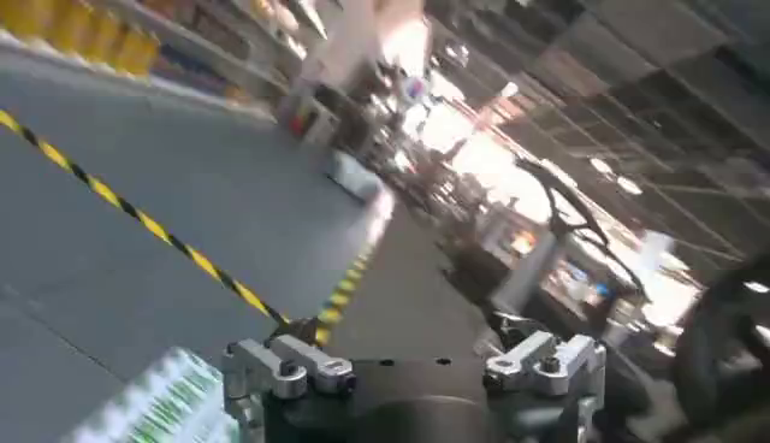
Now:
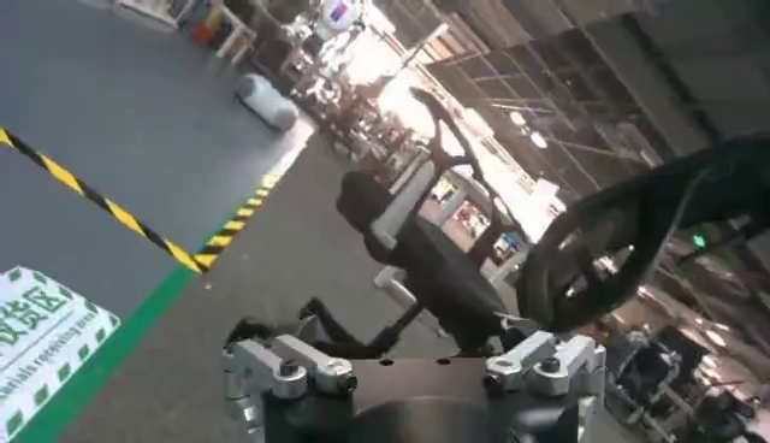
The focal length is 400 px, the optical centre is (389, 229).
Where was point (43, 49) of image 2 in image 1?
[182, 156]
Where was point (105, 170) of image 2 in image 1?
[230, 254]
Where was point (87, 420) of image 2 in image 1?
out of view
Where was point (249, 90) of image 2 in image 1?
[337, 169]
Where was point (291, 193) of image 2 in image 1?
[382, 261]
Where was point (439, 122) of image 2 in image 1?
[551, 191]
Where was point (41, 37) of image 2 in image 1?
[180, 147]
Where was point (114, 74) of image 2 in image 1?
[231, 168]
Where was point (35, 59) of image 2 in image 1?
[177, 165]
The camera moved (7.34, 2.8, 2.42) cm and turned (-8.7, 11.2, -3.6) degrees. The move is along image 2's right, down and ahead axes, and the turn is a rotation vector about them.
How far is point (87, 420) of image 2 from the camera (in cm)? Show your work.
In image 1: out of view, so can't triangulate
Depth by eye ≈ 63.3 cm
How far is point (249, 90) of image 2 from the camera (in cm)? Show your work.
In image 1: (337, 169)
Lens distortion: small
Corrected for the turn = (337, 169) rotated by (8.7, -11.2, 3.6) degrees = (257, 94)
Parallax in x = 257 - 249 = 8 px, too small to triangulate
Depth by eye ≈ 386.1 cm
